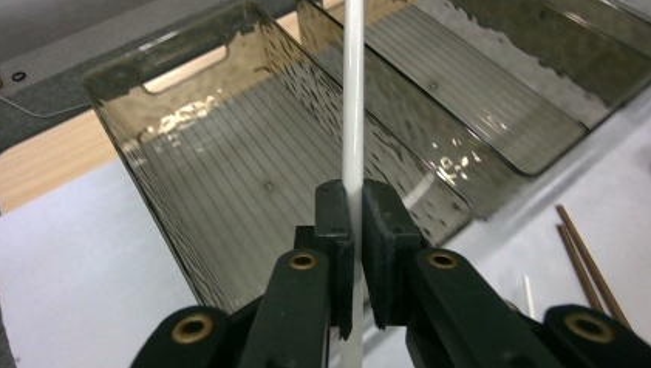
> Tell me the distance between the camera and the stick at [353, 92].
around 3.5 inches
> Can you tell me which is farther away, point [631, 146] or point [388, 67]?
point [631, 146]
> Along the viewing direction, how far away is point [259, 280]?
around 9.9 inches
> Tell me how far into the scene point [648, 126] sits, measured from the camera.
around 12.2 inches
